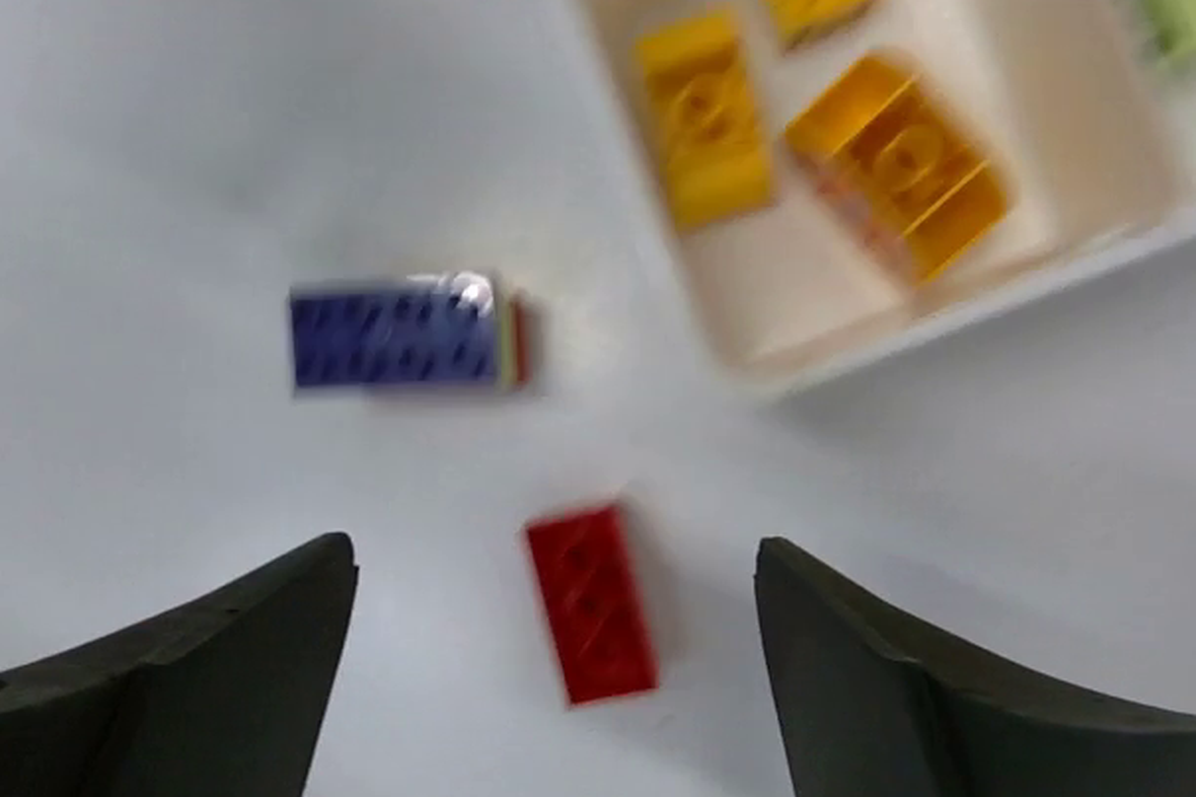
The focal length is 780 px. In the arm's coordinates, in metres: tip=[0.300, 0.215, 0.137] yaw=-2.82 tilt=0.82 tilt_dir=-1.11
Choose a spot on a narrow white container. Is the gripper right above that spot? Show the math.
Narrow white container: at (1035, 64)
Where the gripper would land: (618, 489)
Offset right in the picture ≈ 0.126 m
Offset up in the picture ≈ 0.132 m
Picture right, in the arm's axes = (cos(yaw), sin(yaw)) = (cos(-2.82), sin(-2.82)) = (-0.949, -0.316)
Picture up, in the arm's axes = (-sin(yaw), cos(yaw)) = (0.316, -0.949)
Move = offset right * picture right + offset up * picture up = 0.126 * (-0.949, -0.316) + 0.132 * (0.316, -0.949) = (-0.078, -0.165) m
Target = tip + move = (0.300, 0.215) + (-0.078, -0.165) = (0.222, 0.050) m
Length of the move = sqrt((-0.078)^2 + (-0.165)^2) = 0.183 m
Lined up (within 0.02 m)? 0.183 >= 0.02, so no
